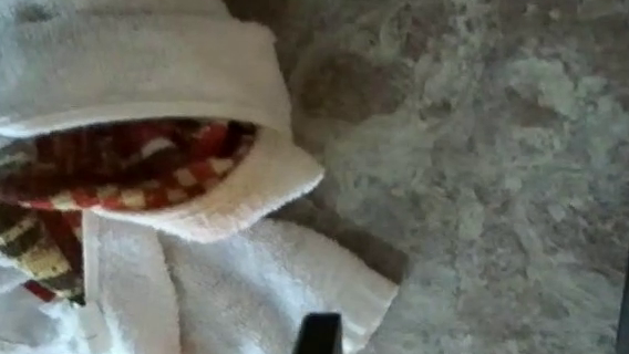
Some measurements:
nearer the camera, pixel column 436, row 235 or pixel column 63, row 86: pixel column 63, row 86
farther from lens, pixel column 27, row 184 or pixel column 289, row 268: pixel column 289, row 268
pixel column 615, row 313 camera range: 30.9 cm
pixel column 337, row 198 depth estimate: 32.7 cm
depth at pixel column 48, row 267: 32.2 cm
true distance pixel column 289, row 268 to pixel column 337, row 198: 3.4 cm
